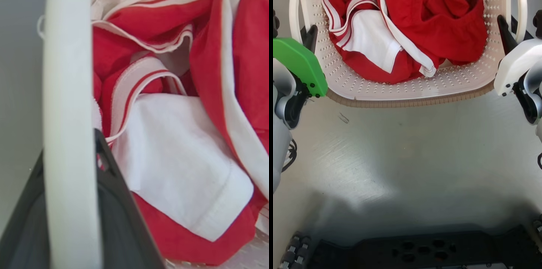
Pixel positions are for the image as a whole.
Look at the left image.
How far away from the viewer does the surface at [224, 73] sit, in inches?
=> About 6.3 in.
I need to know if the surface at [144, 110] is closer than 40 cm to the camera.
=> Yes.
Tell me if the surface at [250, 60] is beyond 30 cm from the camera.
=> No.
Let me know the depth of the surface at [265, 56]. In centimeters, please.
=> About 16.5 cm.
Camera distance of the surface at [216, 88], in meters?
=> About 0.164 m.
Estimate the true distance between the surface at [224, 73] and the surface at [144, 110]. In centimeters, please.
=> About 4.6 cm.
